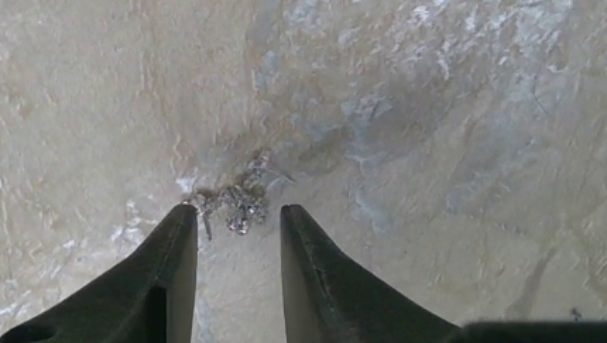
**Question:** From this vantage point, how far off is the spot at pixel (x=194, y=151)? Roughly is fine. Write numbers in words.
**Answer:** sixteen centimetres

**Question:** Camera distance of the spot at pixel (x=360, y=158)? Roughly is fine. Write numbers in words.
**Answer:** seventeen centimetres

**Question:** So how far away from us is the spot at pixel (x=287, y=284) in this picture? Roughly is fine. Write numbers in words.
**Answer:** thirteen centimetres

